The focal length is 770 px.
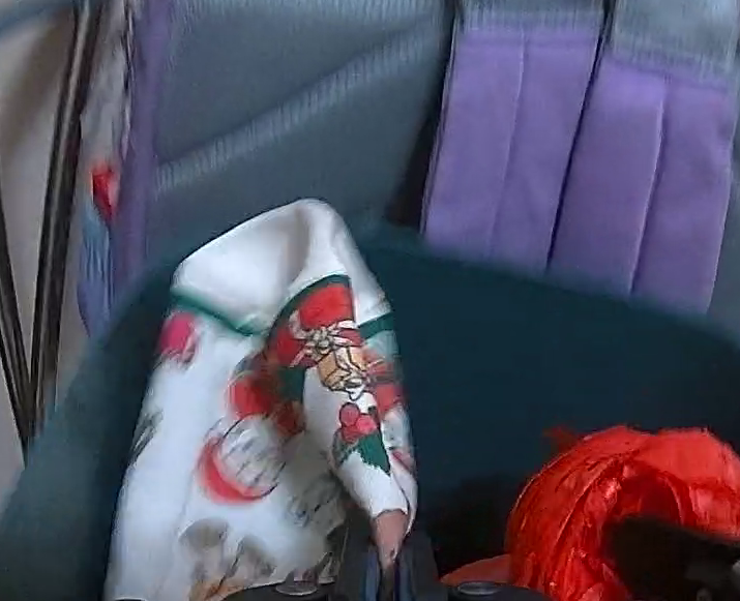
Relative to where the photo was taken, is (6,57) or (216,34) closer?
(216,34)

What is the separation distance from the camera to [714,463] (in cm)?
16.2

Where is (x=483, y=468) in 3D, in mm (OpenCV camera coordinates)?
(44, 65, 295)

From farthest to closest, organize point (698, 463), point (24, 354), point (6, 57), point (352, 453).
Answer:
point (24, 354)
point (6, 57)
point (698, 463)
point (352, 453)

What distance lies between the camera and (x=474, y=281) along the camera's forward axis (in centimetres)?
25.7

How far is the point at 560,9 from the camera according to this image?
0.23 m

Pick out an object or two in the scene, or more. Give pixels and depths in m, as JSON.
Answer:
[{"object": "dark teal bin", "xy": [601, 348], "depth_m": 0.264}, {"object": "printed napkin", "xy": [270, 419], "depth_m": 0.165}]

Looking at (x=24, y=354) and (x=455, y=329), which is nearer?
(x=455, y=329)

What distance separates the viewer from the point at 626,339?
0.26 metres

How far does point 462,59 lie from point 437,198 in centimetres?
4.7

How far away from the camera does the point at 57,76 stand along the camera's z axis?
1.376 feet

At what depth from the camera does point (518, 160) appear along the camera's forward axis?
0.26 meters

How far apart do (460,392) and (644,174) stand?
103 millimetres

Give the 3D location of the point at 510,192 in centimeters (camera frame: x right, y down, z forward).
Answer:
(4.8, -3.7, 26.1)

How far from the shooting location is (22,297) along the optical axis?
48.4cm

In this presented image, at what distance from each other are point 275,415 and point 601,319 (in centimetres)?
13.7

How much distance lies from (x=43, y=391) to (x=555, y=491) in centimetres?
42.4

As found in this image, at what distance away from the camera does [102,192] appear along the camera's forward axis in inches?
15.19
